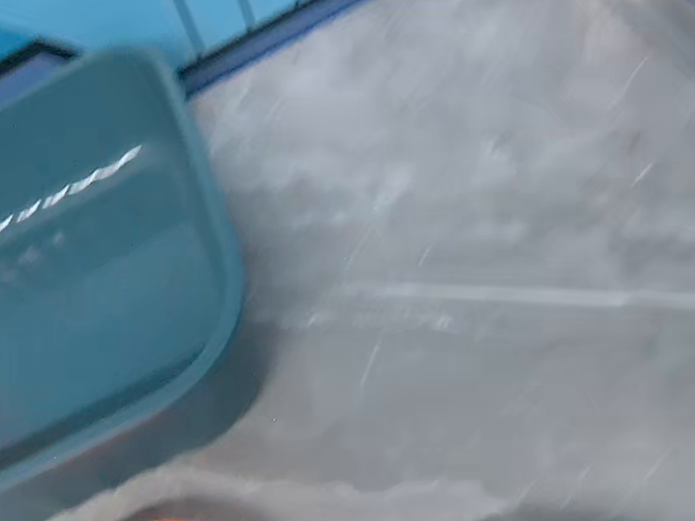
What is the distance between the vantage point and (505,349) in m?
0.315

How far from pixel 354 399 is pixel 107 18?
284 millimetres

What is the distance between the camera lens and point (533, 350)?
0.312 meters

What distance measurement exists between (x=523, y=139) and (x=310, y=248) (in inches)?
4.69

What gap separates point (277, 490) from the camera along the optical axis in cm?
29.5

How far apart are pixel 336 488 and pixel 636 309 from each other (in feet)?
0.472

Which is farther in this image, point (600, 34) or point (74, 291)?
point (600, 34)

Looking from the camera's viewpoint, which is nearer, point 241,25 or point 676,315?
point 676,315

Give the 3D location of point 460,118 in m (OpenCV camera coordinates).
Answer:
(0.056, -0.070, 0.402)

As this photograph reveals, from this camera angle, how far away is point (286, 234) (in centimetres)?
37.9

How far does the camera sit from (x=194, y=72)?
0.472m

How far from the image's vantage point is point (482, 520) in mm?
273

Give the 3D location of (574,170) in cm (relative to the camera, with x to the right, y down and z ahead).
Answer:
(10.4, -3.7, 36.4)

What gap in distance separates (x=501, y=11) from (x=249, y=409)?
0.891 feet

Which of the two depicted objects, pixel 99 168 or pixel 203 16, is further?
pixel 203 16

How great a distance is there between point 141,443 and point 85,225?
18.5 cm

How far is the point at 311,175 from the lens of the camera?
402 mm

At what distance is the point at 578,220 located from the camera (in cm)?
34.7

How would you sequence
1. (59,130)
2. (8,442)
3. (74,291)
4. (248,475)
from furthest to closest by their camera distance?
(59,130)
(74,291)
(8,442)
(248,475)

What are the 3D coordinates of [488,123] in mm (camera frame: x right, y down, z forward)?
(69, -65, 394)

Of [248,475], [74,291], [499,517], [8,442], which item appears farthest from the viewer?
[74,291]

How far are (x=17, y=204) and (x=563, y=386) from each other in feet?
1.107

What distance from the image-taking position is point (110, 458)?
0.268 m
